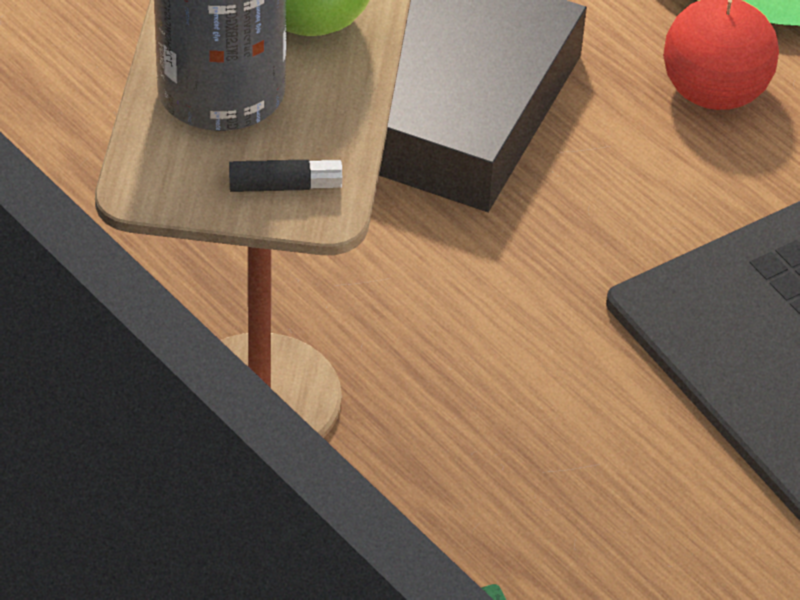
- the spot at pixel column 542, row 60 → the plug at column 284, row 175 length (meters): 0.40
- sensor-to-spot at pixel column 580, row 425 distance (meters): 1.48
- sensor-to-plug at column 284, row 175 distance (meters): 1.25
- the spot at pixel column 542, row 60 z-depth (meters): 1.62
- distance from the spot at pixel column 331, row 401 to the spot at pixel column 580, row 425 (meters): 0.14
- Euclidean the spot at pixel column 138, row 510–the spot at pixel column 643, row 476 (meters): 0.58
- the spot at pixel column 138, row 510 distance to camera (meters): 0.92
